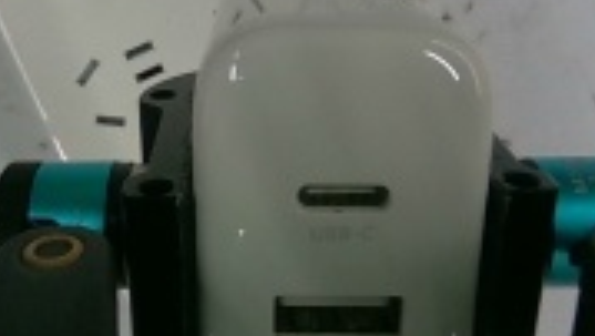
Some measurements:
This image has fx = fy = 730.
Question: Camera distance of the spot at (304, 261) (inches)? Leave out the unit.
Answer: 3.2

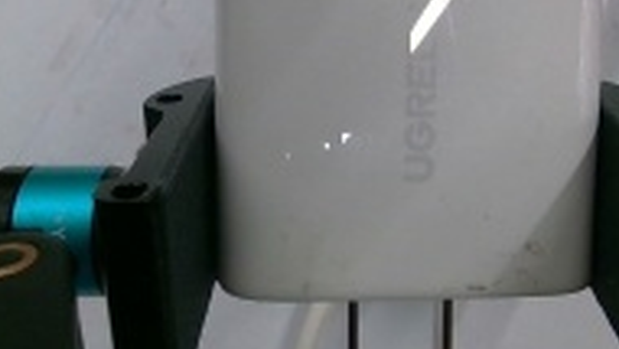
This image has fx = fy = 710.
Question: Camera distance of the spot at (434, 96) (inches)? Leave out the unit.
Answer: 3.4

